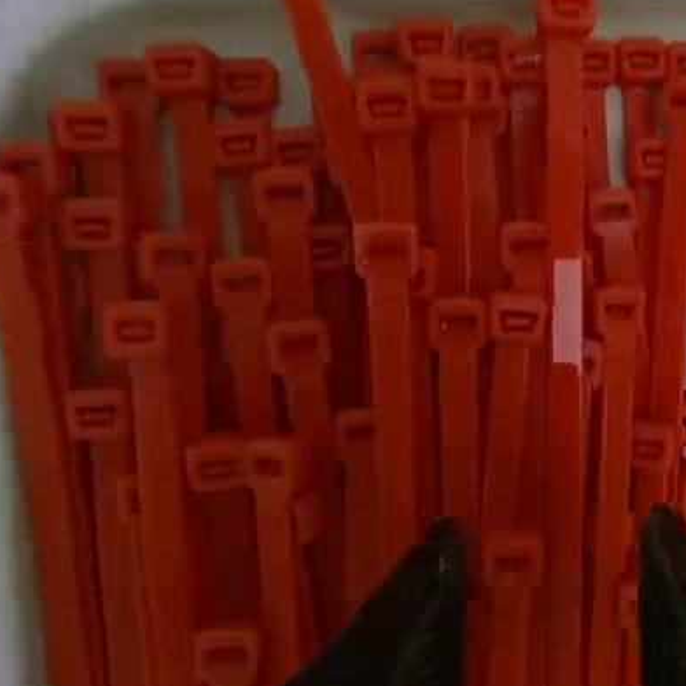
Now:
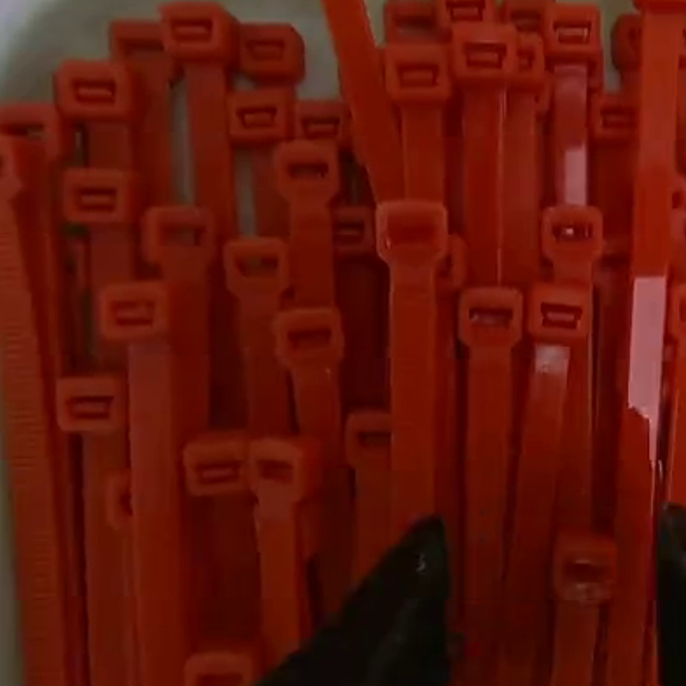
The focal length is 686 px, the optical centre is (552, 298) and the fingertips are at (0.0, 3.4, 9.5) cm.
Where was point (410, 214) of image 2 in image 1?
[384, 235]
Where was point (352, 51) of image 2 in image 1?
[325, 85]
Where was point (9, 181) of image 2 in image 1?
[14, 217]
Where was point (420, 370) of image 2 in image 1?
[397, 373]
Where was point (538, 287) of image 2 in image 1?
[498, 296]
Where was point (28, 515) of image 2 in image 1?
[45, 515]
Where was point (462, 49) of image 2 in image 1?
[426, 84]
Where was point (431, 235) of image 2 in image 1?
[404, 254]
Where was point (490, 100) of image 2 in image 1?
[453, 128]
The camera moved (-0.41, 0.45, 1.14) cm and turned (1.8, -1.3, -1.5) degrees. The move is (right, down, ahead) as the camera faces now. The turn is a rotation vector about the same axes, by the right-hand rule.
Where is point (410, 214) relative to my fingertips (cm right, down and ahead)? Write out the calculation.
In image 1: (384, 235)
Lens distortion: small
Corrected for the turn = (384, 235) rotated by (-1.8, 1.3, 1.5) degrees = (402, 253)
Parallax in y = 253 − 214 = 39 px
Pixels from centre = 253 − 298 = -45 px
Depth = (focal length × move down − pixels from centre × move ahead) / parallax = (686 × 0.45 − (-45) × 1.14) / 39 = (308.7 − (-51.3)) / 39 = 360 / 39 = 9.2 cm
Right of the camera = (x − centre x) × depth / focal length = (410 − 552) × 9.2 / 686 = -1.9 cm
Down from the camera = (y − centre y) × depth / focal length = (214 − 298) × 9.2 / 686 = -1.1 cm
From the fingertips = (right, down, depth) − fingertips = (-1.9, -1.1, 9.2) − (0.0, 3.4, 9.5) = (-1.9, -4.5, -0.3) cm
Between the fingers? no
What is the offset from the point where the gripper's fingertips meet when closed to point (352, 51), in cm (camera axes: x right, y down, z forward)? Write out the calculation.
In image 1: (325, 85)
Lens distortion: small
Corrected for the turn = (325, 85) rotated by (-1.8, 1.3, 1.5) degrees = (349, 104)
Parallax in y = 104 − 51 = 53 px
Pixels from centre = 104 − 298 = -194 px
Depth = (focal length × move down − pixels from centre × move ahead) / parallax = (686 × 0.45 − (-194) × 1.14) / 53 = (308.7 − (-221.16)) / 53 = 529.86 / 53 = 10.0 cm
Right of the camera = (x − centre x) × depth / focal length = (352 − 552) × 10.0 / 686 = -2.9 cm
Down from the camera = (y − centre y) × depth / focal length = (51 − 298) × 10.0 / 686 = -3.6 cm
From the fingertips = (right, down, depth) − fingertips = (-2.9, -3.6, 10.0) − (0.0, 3.4, 9.5) = (-2.9, -7.0, 0.5) cm
Between the fingers? no
